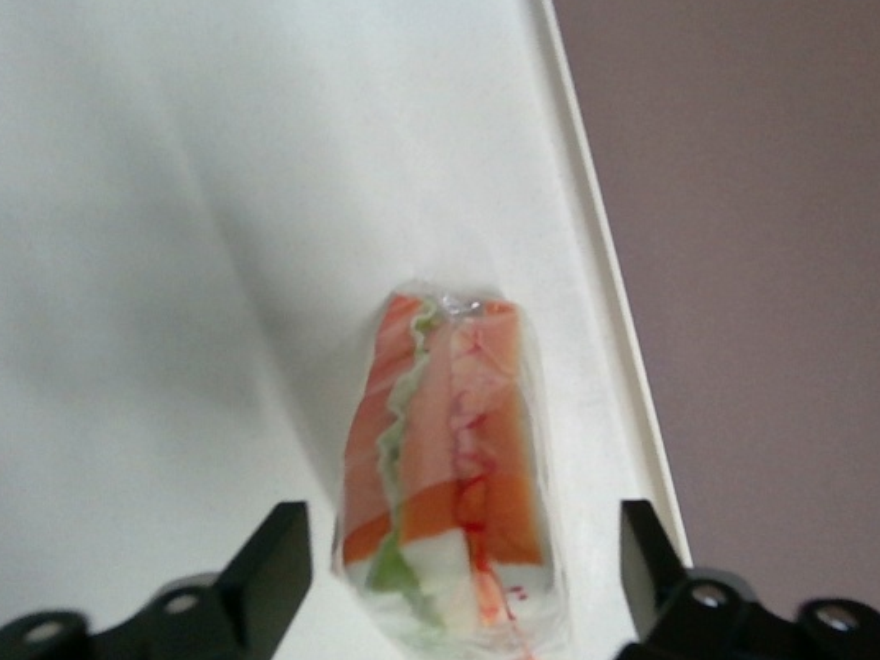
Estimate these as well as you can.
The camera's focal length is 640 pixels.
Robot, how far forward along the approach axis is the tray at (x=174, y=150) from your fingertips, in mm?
69
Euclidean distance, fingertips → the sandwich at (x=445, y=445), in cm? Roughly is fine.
2
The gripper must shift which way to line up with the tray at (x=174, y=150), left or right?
left
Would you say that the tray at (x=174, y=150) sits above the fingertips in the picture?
yes
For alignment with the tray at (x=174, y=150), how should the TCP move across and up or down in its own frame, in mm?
left 103 and up 95
